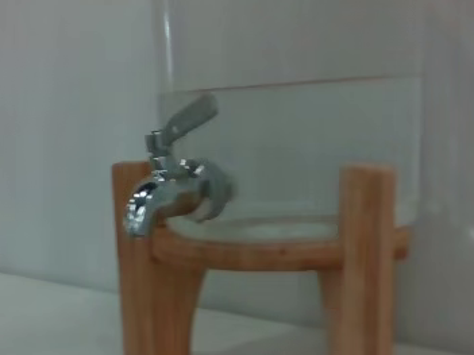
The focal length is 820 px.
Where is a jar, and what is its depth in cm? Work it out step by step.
Location: (305, 49)
Opposite edges: (160, 102), (420, 102)
Apparent size = 420 - 160 = 260 px
True size ≈ 13.9 cm
Depth = focal length · true size / apparent size = 820 · 13.9 / 260 = 43.8 cm
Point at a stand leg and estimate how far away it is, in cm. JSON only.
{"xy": [359, 289], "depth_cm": 40.0}
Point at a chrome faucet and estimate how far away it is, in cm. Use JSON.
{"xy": [195, 188], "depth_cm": 42.4}
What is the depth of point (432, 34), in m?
0.527
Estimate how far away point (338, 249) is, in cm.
41.4
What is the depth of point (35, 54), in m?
0.803
